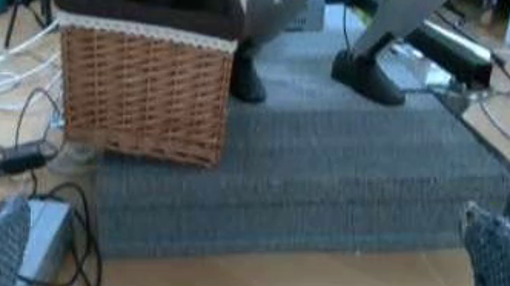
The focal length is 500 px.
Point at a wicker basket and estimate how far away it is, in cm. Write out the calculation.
Location: (145, 85)
Endpoints: (67, 77), (226, 103)
Apparent span = sqrt((226 - 67)**2 + (103 - 77)**2) = 161 px
True span ~ 28.1 cm
Depth = focal length * true span / apparent span = 500 * 28.1 / 161 = 87.3 cm
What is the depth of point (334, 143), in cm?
99.6
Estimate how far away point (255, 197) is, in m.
0.89
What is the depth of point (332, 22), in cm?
165.2
